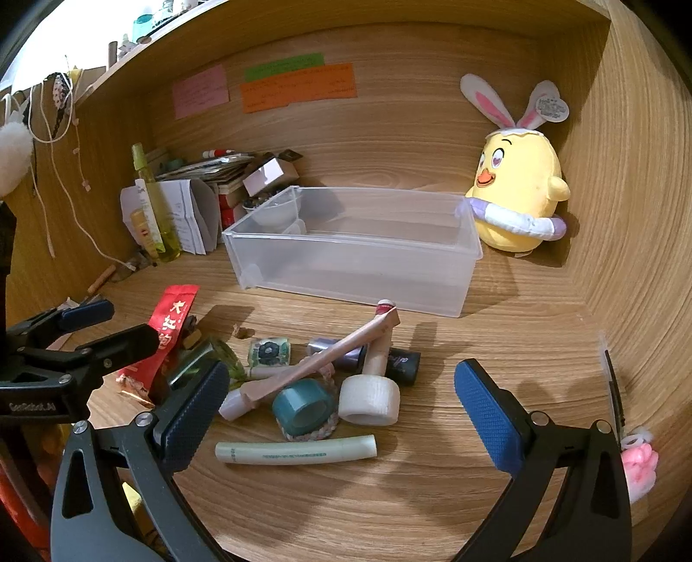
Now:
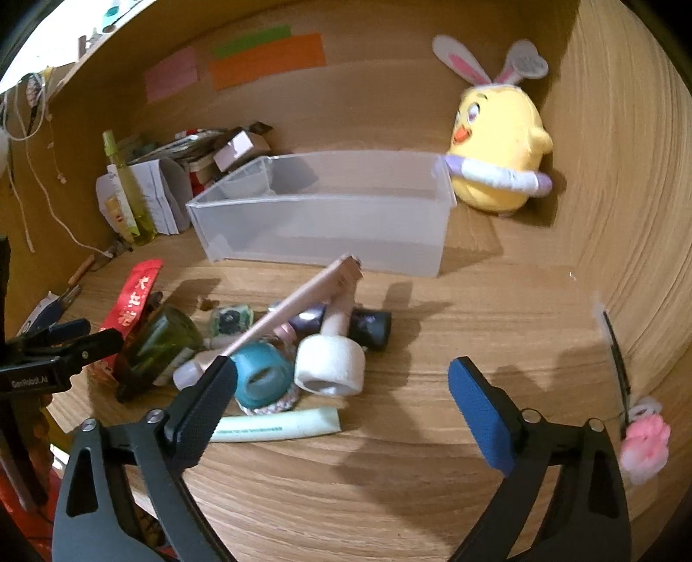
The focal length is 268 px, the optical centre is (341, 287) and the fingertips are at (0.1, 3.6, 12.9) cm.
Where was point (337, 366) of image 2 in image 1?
[376, 402]
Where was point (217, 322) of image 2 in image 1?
[256, 352]
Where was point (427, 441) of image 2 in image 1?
[450, 464]
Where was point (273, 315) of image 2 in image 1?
[321, 358]
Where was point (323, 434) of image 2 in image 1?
[361, 458]
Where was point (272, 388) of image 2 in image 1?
[314, 418]
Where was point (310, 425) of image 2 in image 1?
[350, 450]
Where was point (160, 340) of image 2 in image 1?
[198, 365]
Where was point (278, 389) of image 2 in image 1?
[319, 419]
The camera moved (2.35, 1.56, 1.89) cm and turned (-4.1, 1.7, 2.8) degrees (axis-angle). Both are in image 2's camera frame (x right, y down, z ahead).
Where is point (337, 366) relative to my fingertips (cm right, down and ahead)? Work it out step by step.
Match in image 1: (376, 402)
Lens distortion: too large to triangulate
Estimated depth ≈ 13.4 cm
Right of the camera = (x - centre x) × depth / focal length = (337 - 341) × 13.4 / 268 = -0.2 cm
Down from the camera = (y - centre y) × depth / focal length = (366 - 287) × 13.4 / 268 = 4.0 cm
Offset = (right, down, depth) - fingertips = (-0.2, 4.0, 13.4) - (0.1, 3.6, 12.9) = (-0.3, 0.4, 0.5) cm
Between the fingers? yes
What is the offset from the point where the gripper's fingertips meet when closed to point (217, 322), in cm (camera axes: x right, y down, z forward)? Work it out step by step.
Match in image 1: (256, 352)
Lens distortion: too large to triangulate
Estimated depth ≈ 19.8 cm
Right of the camera ≈ -10.0 cm
Down from the camera ≈ 2.8 cm
Offset = (right, down, depth) - fingertips = (-10.0, 2.8, 19.8) - (0.1, 3.6, 12.9) = (-10.1, -0.8, 6.9) cm
Between the fingers? no
